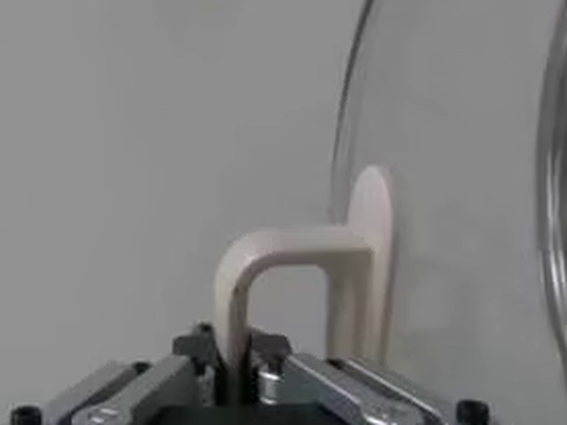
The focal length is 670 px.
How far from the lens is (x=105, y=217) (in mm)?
543

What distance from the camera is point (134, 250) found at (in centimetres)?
54.9

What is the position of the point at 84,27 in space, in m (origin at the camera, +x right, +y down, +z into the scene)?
(-0.157, -0.146, 0.511)

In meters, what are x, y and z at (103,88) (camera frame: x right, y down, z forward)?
(-0.144, -0.099, 0.522)

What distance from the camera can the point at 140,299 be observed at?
55.8 centimetres

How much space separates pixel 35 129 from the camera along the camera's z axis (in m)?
0.526

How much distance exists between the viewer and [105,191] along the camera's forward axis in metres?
0.538

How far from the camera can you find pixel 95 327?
56.2 centimetres

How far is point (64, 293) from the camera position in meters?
0.555

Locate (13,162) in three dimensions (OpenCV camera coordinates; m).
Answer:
(-0.223, -0.041, 0.531)

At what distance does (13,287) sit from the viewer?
1.813 feet

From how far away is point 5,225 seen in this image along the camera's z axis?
0.541m
